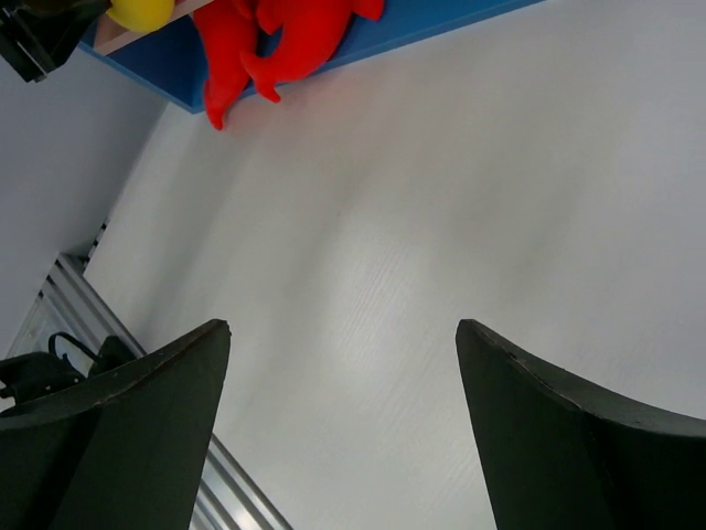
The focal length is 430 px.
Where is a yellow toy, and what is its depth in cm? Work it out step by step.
Position in the image: (138, 16)
Edges: (109, 16), (170, 16)
Size in the image = 170 - 109 = 61 px
Physical size ~ 5.1 cm
Distance from the camera = focal length * physical size / size in the image = 430 * 5.1 / 61 = 36.0 cm
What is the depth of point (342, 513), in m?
0.379
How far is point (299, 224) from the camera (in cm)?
45.5
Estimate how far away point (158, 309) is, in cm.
54.3
